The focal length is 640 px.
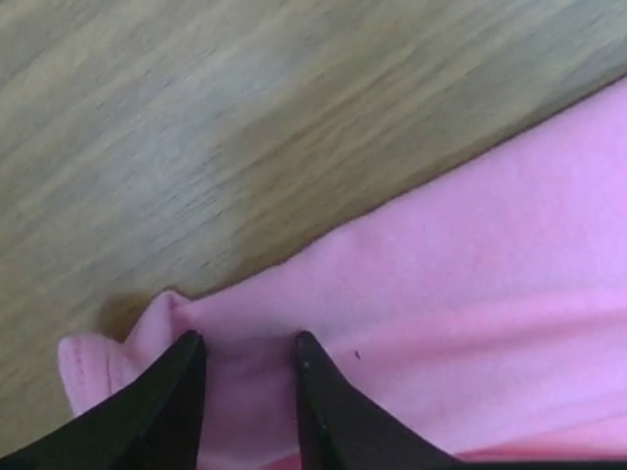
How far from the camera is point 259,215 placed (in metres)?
0.145

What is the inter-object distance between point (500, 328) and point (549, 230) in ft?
0.076

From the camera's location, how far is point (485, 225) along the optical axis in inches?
5.46

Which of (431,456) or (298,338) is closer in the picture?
(431,456)

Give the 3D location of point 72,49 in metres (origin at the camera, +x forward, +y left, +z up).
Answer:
(0.137, 0.052, 0.040)

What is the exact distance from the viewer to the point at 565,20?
0.133 metres

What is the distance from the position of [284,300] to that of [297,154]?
0.032 m

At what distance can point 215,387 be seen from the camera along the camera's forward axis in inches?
5.77

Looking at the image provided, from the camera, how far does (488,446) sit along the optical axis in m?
0.146

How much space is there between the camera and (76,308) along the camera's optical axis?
152 millimetres

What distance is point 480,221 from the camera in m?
0.139

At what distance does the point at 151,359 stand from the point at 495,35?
0.336 feet

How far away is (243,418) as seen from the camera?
147 millimetres

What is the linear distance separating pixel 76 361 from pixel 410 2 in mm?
110

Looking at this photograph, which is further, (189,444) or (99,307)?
(99,307)

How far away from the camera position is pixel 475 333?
0.464 feet

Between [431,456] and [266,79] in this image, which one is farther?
[266,79]

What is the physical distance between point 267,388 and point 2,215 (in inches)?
2.94

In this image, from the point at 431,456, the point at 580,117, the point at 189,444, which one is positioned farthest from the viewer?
the point at 580,117

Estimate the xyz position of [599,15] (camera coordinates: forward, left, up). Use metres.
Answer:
(0.132, -0.057, 0.043)

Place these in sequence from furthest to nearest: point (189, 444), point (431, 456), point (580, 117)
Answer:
point (580, 117) > point (189, 444) > point (431, 456)

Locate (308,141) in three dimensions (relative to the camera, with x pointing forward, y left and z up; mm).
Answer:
(140, 1, 20)

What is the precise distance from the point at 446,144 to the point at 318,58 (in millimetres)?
33
